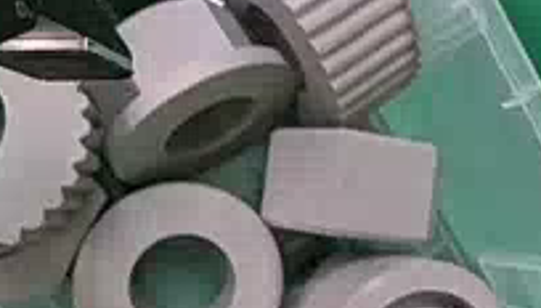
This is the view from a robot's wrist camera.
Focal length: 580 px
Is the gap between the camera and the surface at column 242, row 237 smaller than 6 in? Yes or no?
No

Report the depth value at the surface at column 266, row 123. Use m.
0.326 m.

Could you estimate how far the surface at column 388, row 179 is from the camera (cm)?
26.6 cm from the camera.

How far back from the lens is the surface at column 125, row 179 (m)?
I'd estimate 0.294 m.

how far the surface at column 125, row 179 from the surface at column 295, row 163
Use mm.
Best guess: 82 mm.

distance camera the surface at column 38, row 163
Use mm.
The camera is 230 mm from the surface at column 38, row 163.

